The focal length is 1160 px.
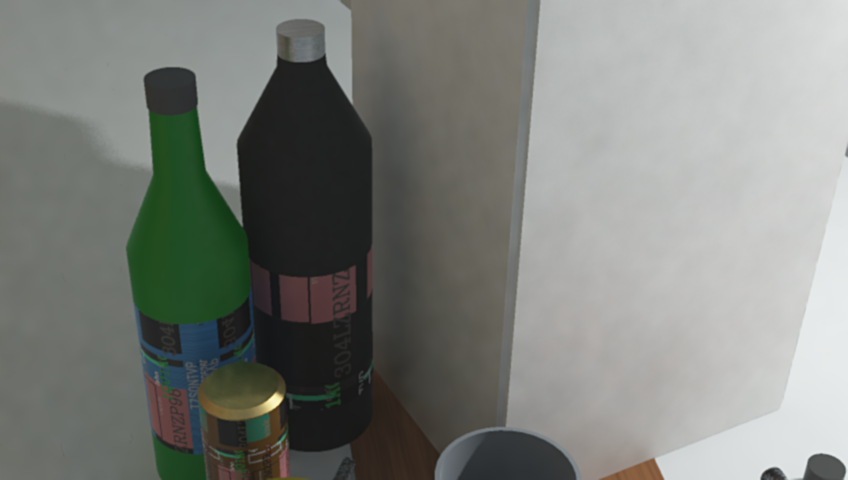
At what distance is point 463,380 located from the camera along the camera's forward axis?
2.549 ft

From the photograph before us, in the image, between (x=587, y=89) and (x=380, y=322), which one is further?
(x=380, y=322)

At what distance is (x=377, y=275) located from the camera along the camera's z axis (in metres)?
0.871

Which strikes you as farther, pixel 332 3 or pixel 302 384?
pixel 332 3

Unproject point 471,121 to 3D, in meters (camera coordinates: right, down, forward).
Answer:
(0.028, -0.069, 0.678)

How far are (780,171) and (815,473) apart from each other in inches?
8.57

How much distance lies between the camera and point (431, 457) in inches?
33.19

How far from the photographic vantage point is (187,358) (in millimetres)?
740

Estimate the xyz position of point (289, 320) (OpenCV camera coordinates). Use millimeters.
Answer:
(-91, 54, 781)

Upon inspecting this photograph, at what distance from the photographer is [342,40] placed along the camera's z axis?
1477mm

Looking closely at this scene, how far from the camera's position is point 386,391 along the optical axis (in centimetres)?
90.4

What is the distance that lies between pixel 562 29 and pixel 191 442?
37.8cm

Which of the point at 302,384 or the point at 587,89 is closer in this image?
the point at 587,89

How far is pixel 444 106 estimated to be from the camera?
70.4cm

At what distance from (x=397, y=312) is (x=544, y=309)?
0.171 metres

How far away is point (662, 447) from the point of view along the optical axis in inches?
33.33

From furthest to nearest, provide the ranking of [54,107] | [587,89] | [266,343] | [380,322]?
[54,107] → [380,322] → [266,343] → [587,89]

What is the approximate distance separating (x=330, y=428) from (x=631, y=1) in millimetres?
384

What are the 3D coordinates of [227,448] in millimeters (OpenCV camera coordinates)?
(-118, 125, 696)

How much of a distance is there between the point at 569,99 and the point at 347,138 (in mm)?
160

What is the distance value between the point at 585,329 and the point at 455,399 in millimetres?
113

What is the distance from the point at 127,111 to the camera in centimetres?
129.7

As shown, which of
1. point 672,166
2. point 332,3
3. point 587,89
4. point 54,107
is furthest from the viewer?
point 332,3
